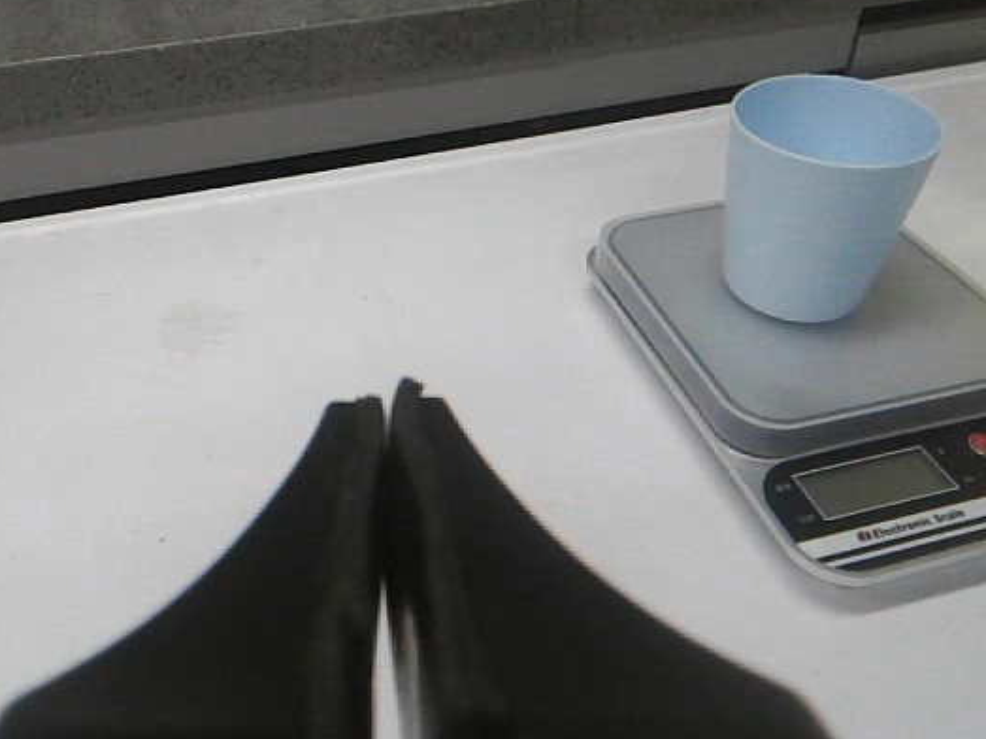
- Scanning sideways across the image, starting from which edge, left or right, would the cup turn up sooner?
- Right
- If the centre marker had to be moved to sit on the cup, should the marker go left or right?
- Right
